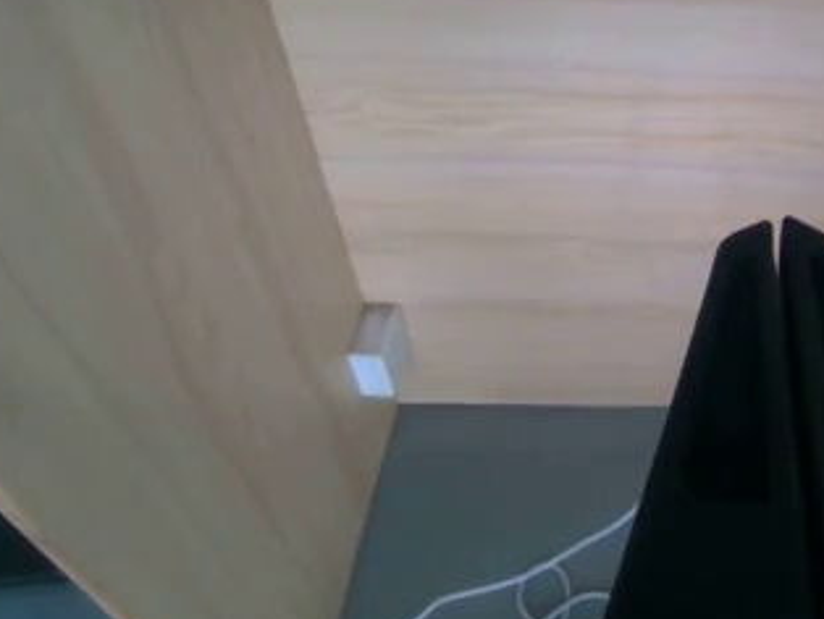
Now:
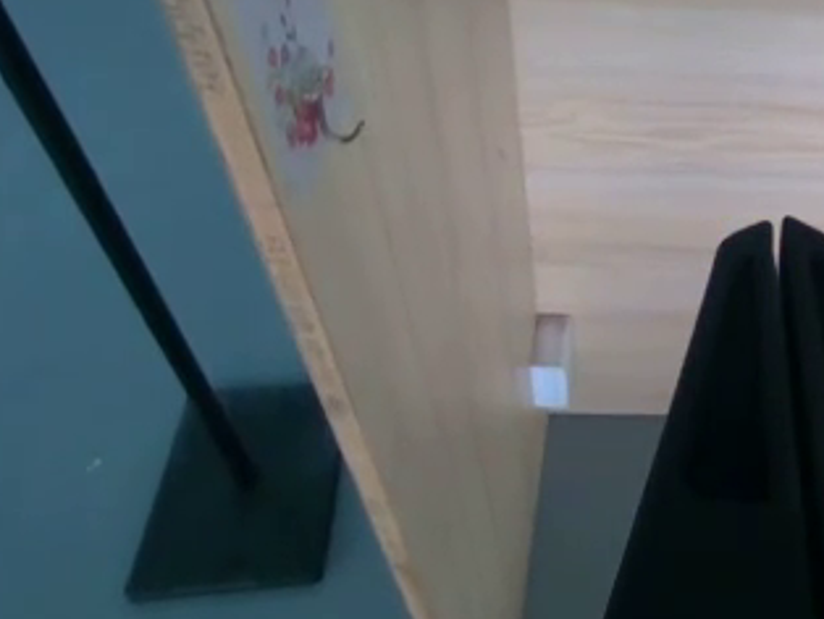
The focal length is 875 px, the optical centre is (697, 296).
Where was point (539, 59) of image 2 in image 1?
[308, 45]
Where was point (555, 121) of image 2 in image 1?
[338, 107]
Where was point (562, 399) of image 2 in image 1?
[388, 389]
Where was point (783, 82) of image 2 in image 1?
[554, 66]
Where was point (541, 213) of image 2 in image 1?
[347, 198]
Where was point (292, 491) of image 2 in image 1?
hidden
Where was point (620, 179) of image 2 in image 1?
[416, 164]
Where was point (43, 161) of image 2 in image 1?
out of view
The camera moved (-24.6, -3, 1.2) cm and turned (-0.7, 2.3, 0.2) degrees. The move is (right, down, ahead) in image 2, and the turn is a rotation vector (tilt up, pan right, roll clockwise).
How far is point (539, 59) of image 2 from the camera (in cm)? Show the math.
Same point in image 1: (308, 45)
Lens distortion: small
Corrected for the turn = (308, 45) rotated by (0.7, -2.3, -0.2) degrees = (263, 30)
Shift in x = 263 - 539 = -276 px
Pixels from centre = 263 - 697 = -434 px
Depth = (focal length * move right - pixels from centre * move ahead) / shift = (875 * (-24.6) - (-434) * 1.2) / (-276) = (-21525 - (-520.8)) / (-276) = -21004.2 / (-276) = 76.1 cm
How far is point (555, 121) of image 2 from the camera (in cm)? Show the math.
Same point in image 1: (338, 107)
Lens distortion: small
Corrected for the turn = (338, 107) rotated by (0.7, -2.3, -0.2) degrees = (294, 94)
Shift in x = 294 - 555 = -261 px
Pixels from centre = 294 - 697 = -403 px
Depth = (focal length * move right - pixels from centre * move ahead) / shift = (875 * (-24.6) - (-403) * 1.2) / (-261) = (-21525 - (-483.6)) / (-261) = -21041.4 / (-261) = 80.6 cm
